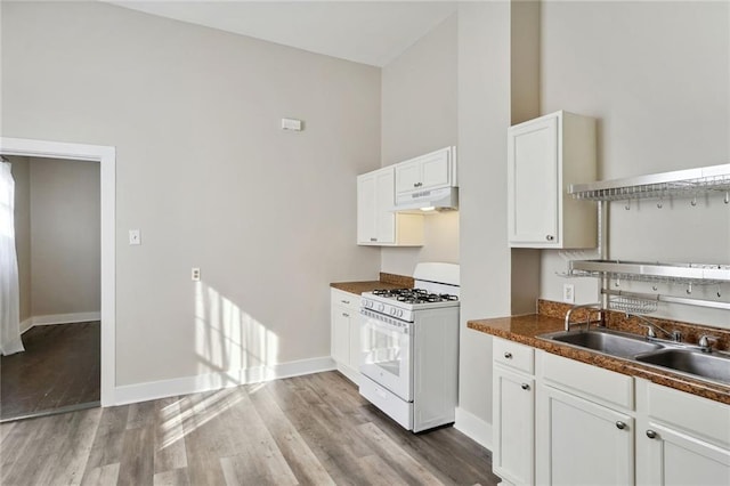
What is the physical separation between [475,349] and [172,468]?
6.85 ft

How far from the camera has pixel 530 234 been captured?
241 cm

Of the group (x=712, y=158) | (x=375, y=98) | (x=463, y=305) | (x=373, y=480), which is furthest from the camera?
(x=375, y=98)

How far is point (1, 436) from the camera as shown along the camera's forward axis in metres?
2.87

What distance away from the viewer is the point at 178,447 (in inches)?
108

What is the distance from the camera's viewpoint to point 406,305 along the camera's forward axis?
9.57ft

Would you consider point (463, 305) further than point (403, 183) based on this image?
No

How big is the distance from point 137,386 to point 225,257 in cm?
132

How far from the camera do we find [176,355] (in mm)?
3688

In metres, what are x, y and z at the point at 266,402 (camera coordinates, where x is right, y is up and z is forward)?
(-0.85, -1.37, 3.53)

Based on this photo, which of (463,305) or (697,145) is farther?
(463,305)

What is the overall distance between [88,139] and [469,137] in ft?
10.1

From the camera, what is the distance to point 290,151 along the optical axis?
4.20 metres

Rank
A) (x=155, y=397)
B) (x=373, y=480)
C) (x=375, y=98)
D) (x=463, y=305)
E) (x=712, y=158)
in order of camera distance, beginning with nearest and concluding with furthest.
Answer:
(x=712, y=158)
(x=373, y=480)
(x=463, y=305)
(x=155, y=397)
(x=375, y=98)

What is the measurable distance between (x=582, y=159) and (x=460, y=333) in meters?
1.47

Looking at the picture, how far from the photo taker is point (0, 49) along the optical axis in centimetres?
312

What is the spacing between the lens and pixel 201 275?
3.78 metres

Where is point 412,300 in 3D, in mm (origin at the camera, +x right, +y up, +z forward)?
(355, -432, 3062)

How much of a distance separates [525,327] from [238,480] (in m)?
1.86

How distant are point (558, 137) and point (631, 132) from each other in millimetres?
385

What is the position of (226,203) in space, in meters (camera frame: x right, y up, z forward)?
(-1.32, 0.37, 3.88)

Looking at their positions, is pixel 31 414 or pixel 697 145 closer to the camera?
pixel 697 145

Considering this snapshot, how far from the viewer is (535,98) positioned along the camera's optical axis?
271cm
